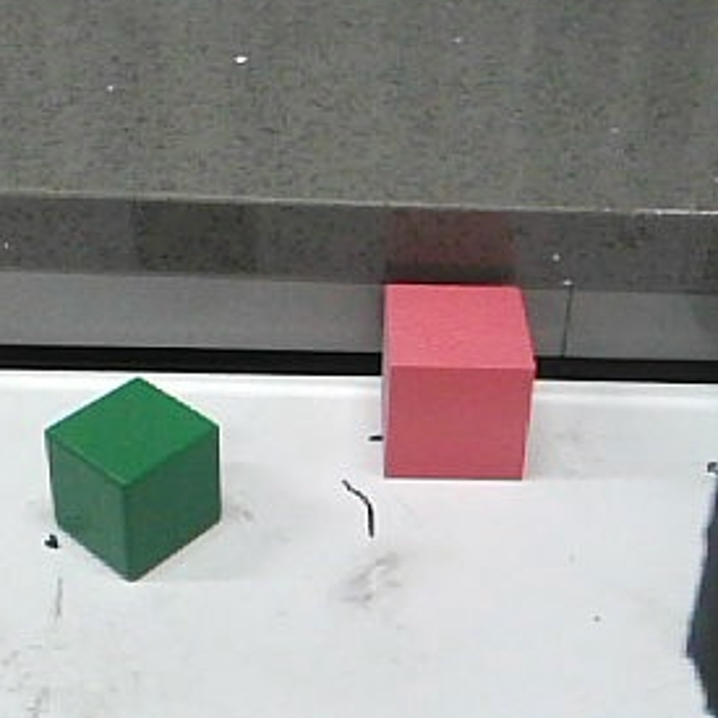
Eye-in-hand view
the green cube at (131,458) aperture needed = 71 mm
